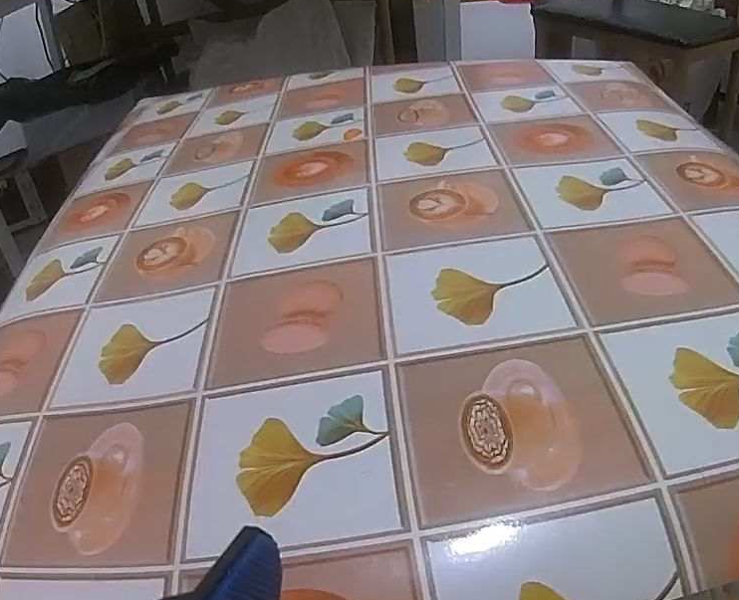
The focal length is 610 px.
Operator: Report the depth value at the surface at (46,520). (in millimeters) Number only.
Robot: 250
Operator: Report the depth value at the surface at (697,74). (in millimeters) Number only.
Robot: 1372
Operator: Report the depth value at the surface at (426,55). (in millimeters) Number only.
Robot: 1803
Operator: Report the depth value at the surface at (561,435). (in millimeters) Number only.
Robot: 244
